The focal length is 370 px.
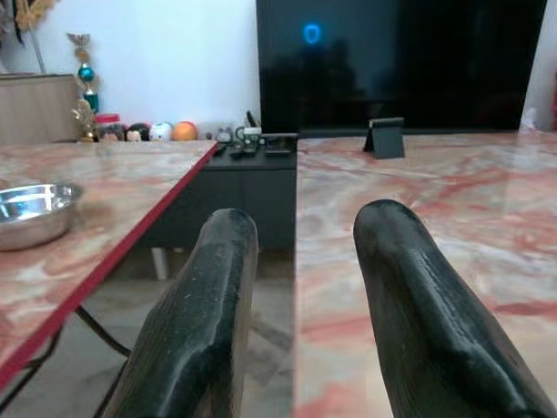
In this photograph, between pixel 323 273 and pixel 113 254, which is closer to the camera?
pixel 323 273

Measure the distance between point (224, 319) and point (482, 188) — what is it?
0.615 metres

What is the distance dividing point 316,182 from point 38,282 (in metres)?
0.424

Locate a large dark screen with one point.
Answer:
[398, 53]

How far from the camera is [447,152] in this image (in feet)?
2.614

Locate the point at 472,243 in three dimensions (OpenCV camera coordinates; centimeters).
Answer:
(21.8, 3.9, 41.0)

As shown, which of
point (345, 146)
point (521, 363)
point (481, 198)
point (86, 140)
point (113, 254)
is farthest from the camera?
point (86, 140)

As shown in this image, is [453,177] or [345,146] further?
[345,146]

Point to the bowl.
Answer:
(24, 213)

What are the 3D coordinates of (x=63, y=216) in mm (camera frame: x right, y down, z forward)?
(-269, 9, 462)

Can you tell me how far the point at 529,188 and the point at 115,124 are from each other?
1.484 m

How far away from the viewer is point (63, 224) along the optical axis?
0.468m

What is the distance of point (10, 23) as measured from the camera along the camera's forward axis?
60.40 inches

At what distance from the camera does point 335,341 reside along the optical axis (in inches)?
11.10

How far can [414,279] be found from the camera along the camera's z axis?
68 mm

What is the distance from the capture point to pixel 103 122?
151.9cm

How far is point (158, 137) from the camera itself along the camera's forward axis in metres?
1.616

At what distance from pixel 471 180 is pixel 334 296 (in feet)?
1.342

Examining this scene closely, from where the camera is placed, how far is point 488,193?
55.4 cm
